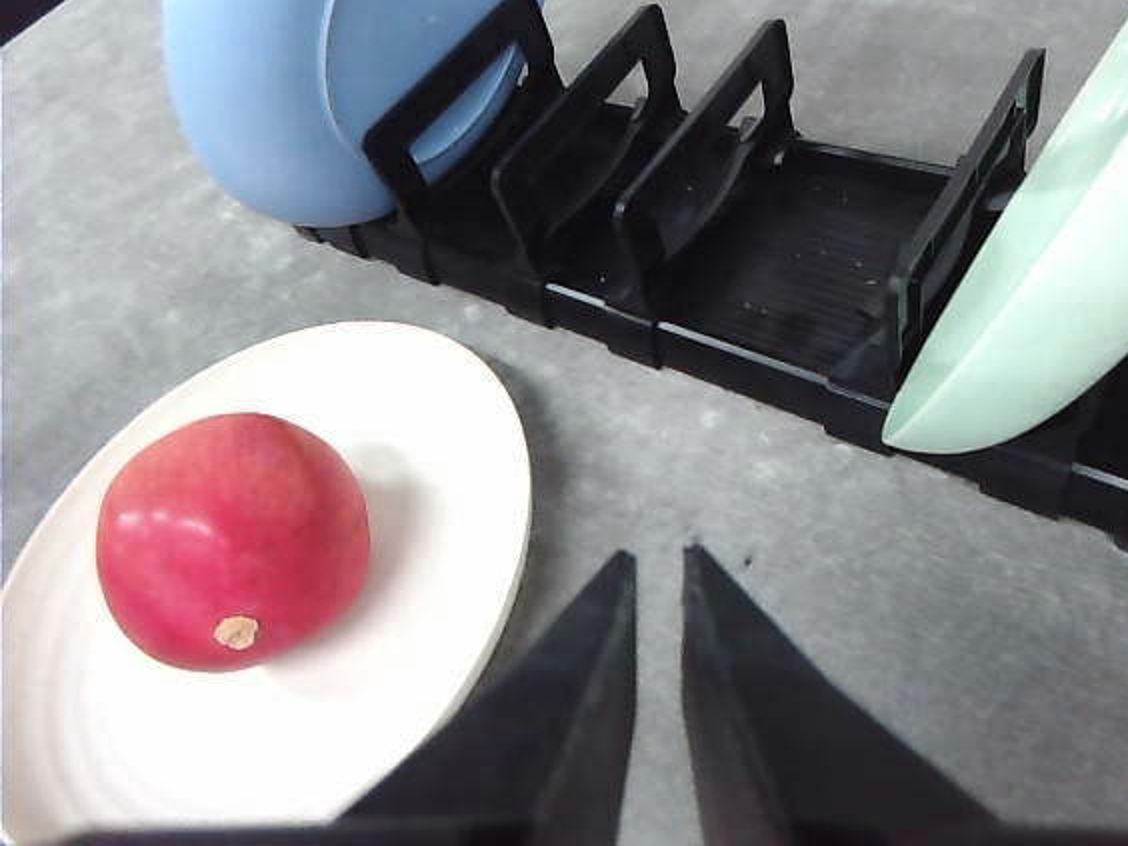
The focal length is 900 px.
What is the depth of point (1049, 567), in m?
0.258
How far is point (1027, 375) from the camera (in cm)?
17.1
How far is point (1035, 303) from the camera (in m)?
0.155
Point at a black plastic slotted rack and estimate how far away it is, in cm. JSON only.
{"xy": [771, 265], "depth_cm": 34.9}
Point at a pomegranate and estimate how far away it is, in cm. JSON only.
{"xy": [233, 525], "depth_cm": 25.7}
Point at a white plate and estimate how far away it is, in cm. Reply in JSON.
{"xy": [117, 737], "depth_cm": 30.6}
